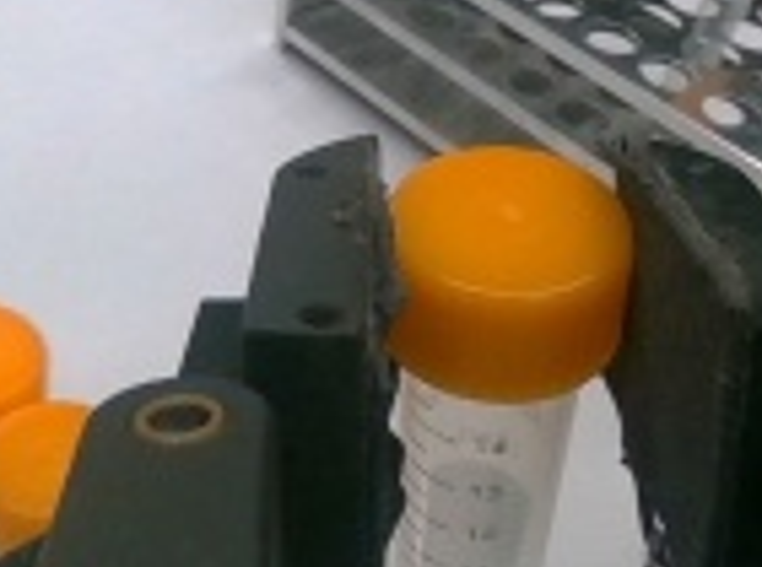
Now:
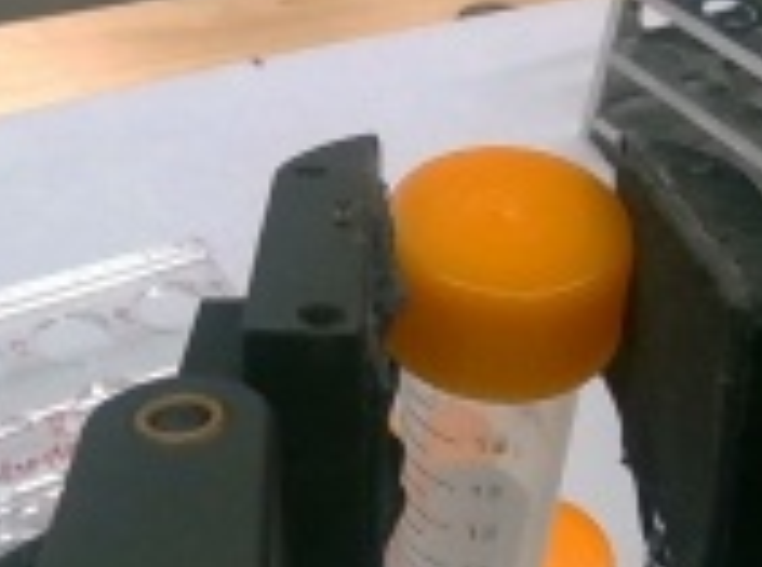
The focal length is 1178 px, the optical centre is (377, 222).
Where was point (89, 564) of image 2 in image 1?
on the gripper
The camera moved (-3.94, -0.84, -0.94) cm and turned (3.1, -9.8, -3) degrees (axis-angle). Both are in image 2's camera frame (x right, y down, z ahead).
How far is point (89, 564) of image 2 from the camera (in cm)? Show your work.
Same point in image 1: it moves with the camera, so can't triangulate
Depth ≈ 6.0 cm
